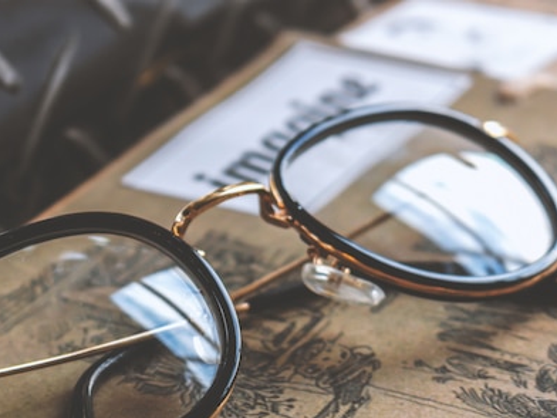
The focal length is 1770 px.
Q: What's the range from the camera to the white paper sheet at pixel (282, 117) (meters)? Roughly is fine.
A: About 0.38m
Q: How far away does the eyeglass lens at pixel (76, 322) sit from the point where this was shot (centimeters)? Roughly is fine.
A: About 30cm
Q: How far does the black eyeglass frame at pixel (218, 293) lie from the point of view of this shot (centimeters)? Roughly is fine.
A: About 28cm
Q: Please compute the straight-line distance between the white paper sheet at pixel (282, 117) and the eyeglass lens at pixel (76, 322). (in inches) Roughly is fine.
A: About 4in
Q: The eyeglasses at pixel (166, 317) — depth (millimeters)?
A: About 287mm
